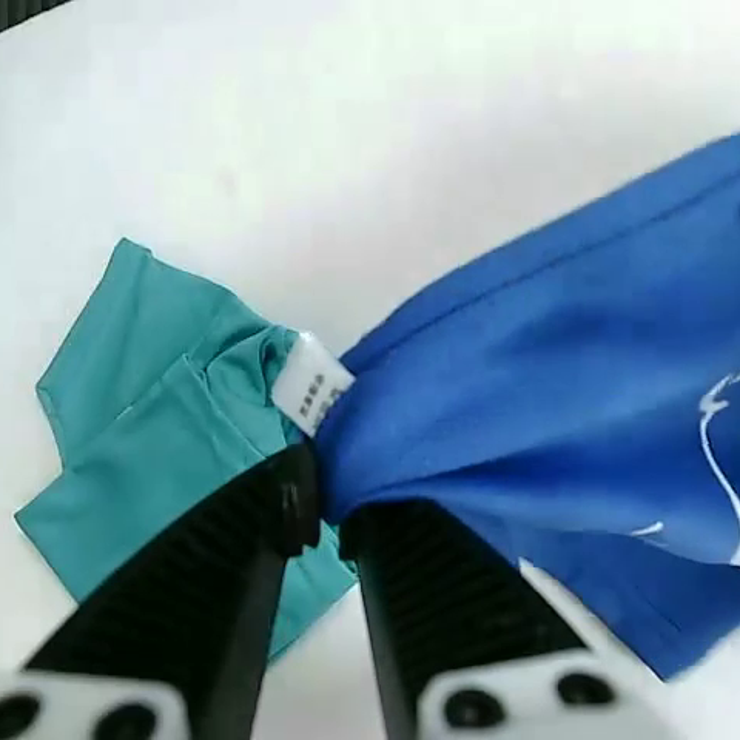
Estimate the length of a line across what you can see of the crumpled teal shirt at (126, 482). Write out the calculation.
Real size ≈ 17.7 cm
Opposite edges: (67, 587), (233, 296)
Apparent size = √((233 − 67)² + (587 − 296)²) = 335 px
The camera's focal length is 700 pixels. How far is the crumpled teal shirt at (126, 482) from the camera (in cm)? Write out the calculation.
Depth = focal length × real size / apparent size = 700 × 17.7 / 335 = 37.0 cm
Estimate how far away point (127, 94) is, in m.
0.41
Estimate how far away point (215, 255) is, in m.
0.38
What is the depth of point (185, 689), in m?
0.08
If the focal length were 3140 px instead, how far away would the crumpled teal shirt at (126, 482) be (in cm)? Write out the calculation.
Depth = focal length × real size / apparent size = 3140 × 17.7 / 335 = 165.9 cm
